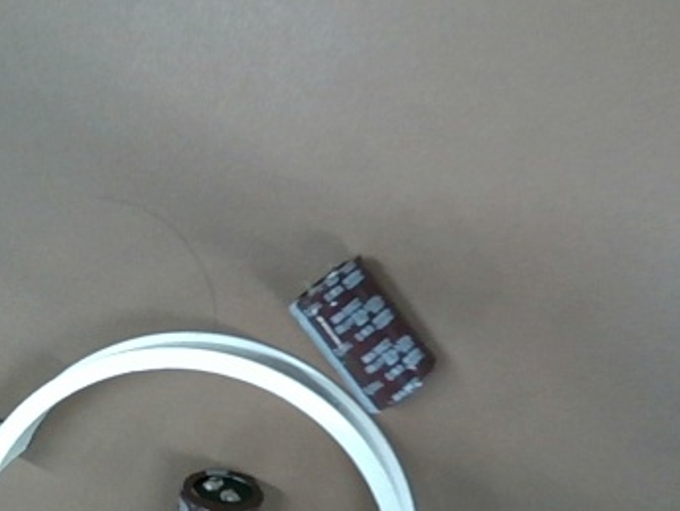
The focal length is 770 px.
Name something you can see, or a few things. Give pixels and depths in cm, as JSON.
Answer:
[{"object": "white clip", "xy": [259, 377], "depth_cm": 25.8}]

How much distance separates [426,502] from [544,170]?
0.130 meters

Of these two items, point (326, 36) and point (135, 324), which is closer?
point (326, 36)

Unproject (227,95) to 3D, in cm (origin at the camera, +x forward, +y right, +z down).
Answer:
(26.9, -3.8, -5.5)

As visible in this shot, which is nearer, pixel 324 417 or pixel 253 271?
pixel 324 417

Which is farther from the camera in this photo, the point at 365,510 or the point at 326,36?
the point at 365,510

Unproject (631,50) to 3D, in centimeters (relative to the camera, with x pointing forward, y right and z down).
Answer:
(24.9, 9.8, -6.9)

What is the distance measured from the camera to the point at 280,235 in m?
0.275

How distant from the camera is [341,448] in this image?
0.285 m

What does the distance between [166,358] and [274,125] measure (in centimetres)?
8.7

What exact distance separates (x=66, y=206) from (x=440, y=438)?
159 mm

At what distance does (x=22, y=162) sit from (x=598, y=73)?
204 millimetres

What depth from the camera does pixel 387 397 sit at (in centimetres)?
24.8

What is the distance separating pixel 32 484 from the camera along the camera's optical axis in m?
0.303

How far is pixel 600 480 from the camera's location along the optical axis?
27.3 cm

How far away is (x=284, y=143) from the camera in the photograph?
26.9 centimetres

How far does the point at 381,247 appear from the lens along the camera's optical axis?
0.270 meters

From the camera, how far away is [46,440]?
0.299m
